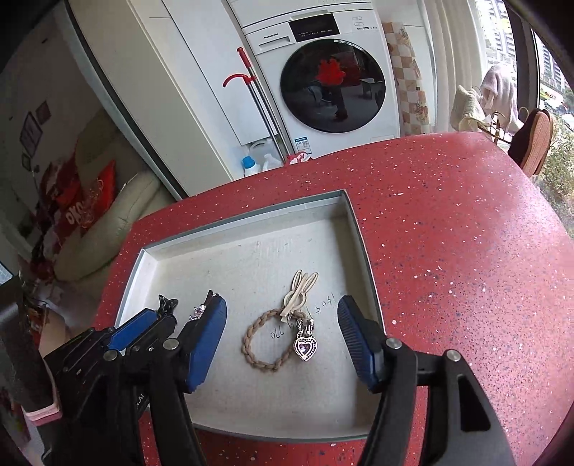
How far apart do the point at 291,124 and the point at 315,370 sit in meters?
1.078

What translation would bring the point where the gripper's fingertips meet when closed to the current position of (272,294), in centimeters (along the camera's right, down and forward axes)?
(-0.9, 1.0, 7.4)

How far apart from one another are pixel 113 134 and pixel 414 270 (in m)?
1.597

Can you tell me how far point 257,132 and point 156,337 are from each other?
1132mm

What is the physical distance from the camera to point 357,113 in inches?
35.23

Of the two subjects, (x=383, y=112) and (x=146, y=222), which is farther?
(x=383, y=112)

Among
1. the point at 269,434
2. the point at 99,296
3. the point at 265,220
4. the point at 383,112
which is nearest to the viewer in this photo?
the point at 269,434

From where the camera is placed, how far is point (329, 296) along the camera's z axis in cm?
18.2

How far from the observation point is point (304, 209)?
0.229 m

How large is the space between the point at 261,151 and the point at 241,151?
0.352 ft

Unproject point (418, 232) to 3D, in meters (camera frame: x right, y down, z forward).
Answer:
(0.137, -0.012, 0.189)

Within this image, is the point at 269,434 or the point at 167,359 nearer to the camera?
the point at 167,359

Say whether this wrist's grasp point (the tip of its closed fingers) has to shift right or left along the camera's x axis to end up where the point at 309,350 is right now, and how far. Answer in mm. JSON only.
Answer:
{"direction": "right", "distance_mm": 21}

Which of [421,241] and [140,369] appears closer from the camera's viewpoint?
[140,369]

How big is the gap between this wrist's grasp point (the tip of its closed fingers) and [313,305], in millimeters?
61

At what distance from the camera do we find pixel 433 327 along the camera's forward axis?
13.5cm

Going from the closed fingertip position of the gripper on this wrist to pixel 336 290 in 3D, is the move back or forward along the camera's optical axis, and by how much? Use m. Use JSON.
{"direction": "forward", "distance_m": 0.054}

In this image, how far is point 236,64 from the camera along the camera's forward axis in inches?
29.43

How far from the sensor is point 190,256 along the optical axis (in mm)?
281

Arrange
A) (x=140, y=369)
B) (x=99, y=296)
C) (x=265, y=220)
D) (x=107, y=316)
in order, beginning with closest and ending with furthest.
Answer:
(x=140, y=369), (x=265, y=220), (x=107, y=316), (x=99, y=296)

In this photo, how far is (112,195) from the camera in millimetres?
995

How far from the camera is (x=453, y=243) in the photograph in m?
0.166

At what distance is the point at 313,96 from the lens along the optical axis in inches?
33.47

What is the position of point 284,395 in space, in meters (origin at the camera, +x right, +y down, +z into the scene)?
(0.003, 0.117, 0.143)

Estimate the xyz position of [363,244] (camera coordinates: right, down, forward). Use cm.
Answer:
(6.5, -0.1, 16.3)

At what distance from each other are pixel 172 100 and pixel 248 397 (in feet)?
2.972

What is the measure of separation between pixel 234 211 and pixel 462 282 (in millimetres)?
295
